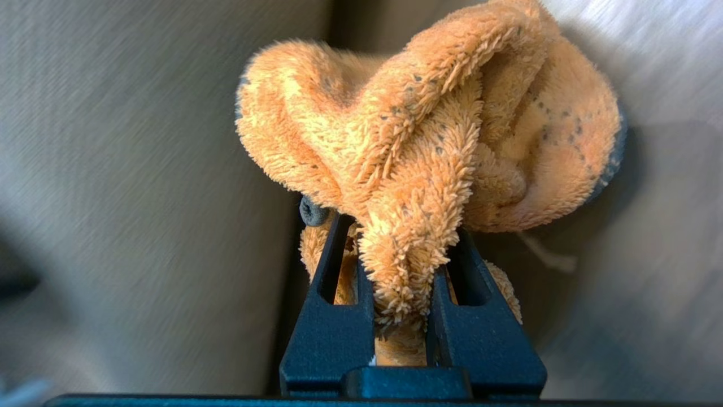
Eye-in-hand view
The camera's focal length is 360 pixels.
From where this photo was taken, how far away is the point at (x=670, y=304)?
101 millimeters.

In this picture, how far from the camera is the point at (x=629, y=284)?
108 millimeters.

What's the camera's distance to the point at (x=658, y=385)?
107 millimeters.

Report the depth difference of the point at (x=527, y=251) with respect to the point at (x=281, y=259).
-63 millimeters.

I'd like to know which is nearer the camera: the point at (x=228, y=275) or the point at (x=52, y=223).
The point at (x=52, y=223).

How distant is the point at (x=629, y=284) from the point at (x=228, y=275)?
162 millimeters.

